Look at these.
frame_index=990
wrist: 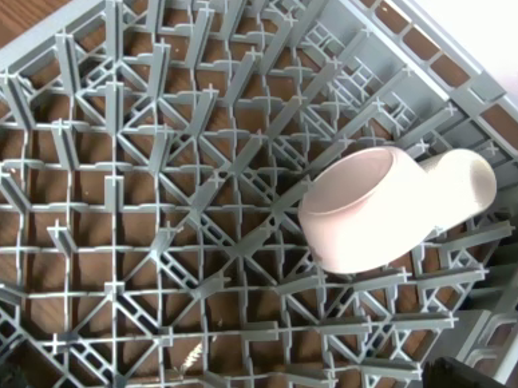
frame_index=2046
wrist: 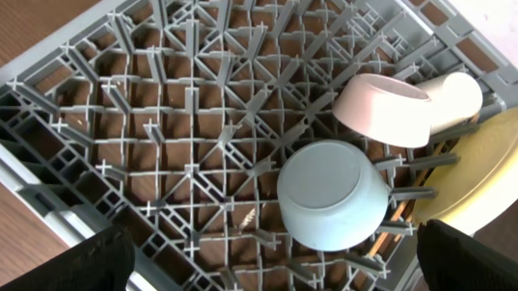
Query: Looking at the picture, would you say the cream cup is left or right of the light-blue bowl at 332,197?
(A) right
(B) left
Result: A
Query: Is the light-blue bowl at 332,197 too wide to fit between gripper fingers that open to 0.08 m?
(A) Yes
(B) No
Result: A
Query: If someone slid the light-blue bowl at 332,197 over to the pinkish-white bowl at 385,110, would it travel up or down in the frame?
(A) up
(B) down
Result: A
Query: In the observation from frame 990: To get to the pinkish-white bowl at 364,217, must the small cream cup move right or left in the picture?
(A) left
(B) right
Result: A
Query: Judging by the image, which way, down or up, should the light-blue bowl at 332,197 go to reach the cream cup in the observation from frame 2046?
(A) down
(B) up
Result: B
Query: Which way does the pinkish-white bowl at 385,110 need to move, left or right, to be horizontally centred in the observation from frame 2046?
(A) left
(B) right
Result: A
